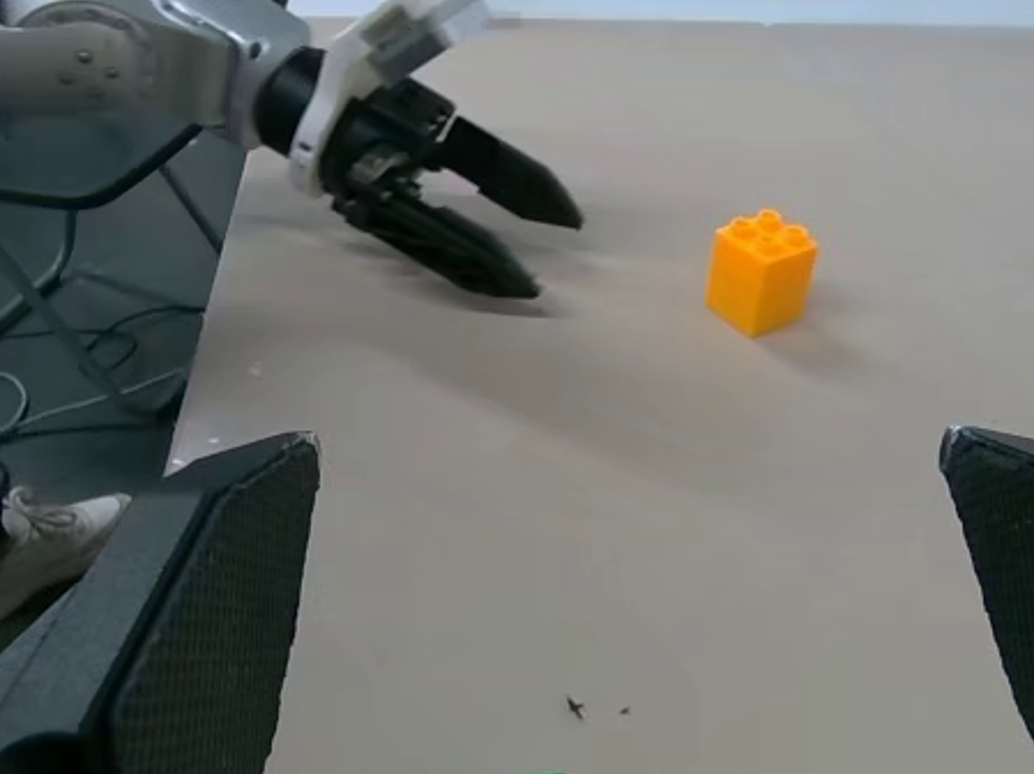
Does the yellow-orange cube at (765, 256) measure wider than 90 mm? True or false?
False
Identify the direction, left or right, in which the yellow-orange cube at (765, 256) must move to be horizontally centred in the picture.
left
